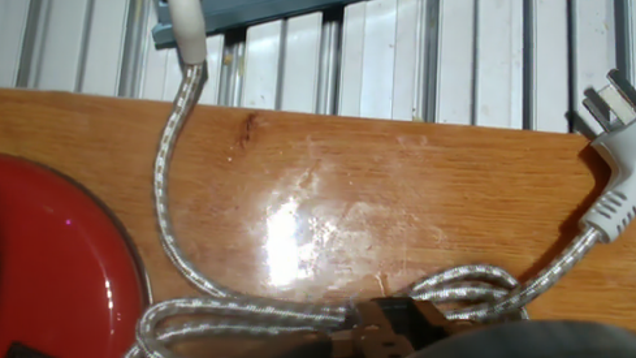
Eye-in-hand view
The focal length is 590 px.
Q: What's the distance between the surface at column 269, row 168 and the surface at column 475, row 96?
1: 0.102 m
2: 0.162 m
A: 1
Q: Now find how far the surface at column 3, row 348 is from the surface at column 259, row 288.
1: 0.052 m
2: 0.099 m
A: 2
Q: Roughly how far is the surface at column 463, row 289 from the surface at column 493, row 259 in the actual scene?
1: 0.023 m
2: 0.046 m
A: 1
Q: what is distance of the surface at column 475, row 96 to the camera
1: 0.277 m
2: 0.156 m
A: 1
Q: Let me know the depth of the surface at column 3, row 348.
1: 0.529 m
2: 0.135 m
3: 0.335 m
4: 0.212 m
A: 4
